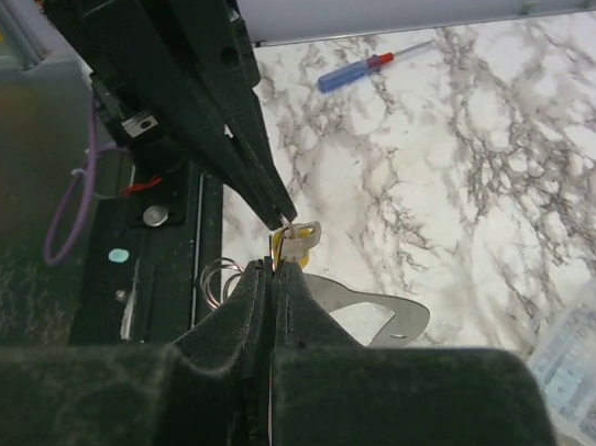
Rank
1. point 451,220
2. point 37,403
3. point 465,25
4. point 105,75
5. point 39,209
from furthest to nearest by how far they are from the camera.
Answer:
point 465,25, point 39,209, point 451,220, point 105,75, point 37,403

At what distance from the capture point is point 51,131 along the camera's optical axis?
1.998 feet

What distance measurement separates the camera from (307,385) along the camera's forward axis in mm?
31

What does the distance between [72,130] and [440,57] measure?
544 millimetres

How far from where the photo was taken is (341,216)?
1.613ft

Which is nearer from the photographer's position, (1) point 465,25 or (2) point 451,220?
(2) point 451,220

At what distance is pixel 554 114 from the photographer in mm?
552

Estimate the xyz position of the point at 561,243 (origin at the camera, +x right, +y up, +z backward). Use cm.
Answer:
(27.7, -2.1, -45.1)

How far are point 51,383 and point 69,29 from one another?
163 mm

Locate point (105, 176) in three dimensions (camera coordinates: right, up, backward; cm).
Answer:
(-25.1, 6.1, -55.6)

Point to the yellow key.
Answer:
[299,241]

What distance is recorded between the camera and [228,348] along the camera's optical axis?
75 millimetres

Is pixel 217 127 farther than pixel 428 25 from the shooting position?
No

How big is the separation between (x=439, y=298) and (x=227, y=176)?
30.5cm

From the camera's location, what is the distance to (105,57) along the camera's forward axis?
0.169 metres

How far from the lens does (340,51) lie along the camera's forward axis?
0.659 m

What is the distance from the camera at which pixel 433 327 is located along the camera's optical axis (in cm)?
41.4

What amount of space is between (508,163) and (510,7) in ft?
1.218
